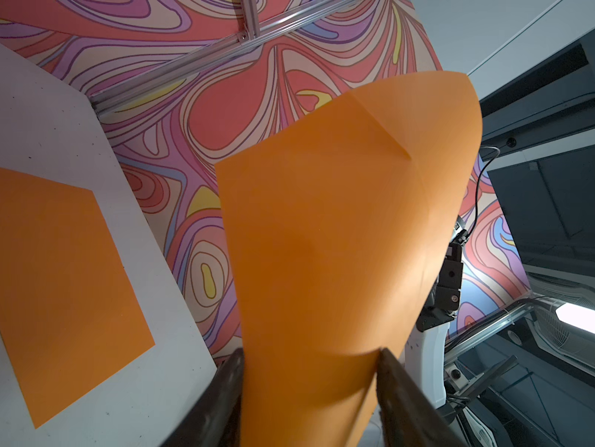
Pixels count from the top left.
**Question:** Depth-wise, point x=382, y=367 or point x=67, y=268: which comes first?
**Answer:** Should be point x=382, y=367.

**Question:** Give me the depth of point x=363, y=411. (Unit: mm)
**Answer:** Close to 89 millimeters.

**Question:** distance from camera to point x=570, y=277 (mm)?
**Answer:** Roughly 1827 millimeters from the viewpoint.

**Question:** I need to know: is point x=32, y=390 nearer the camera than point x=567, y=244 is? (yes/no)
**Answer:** Yes.

